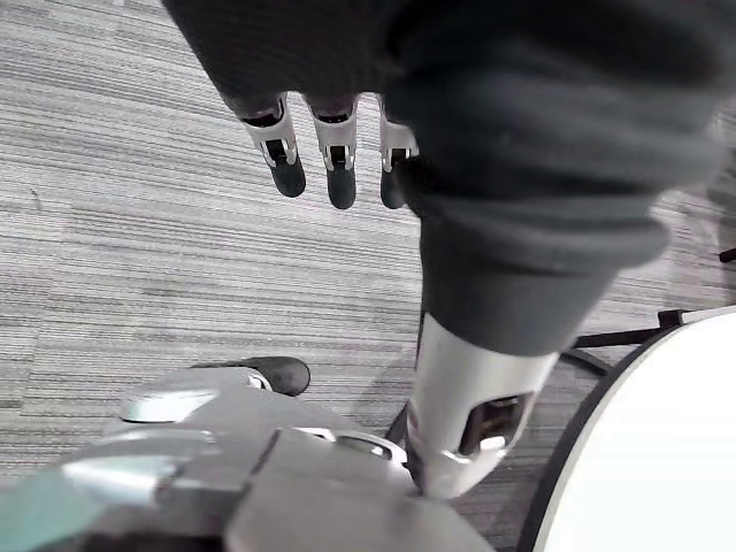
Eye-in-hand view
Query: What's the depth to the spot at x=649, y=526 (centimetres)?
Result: It's 27.3 cm away.
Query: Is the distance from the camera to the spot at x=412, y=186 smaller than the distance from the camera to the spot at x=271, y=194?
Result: Yep.
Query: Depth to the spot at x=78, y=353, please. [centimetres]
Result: I'd say 50.6 cm.
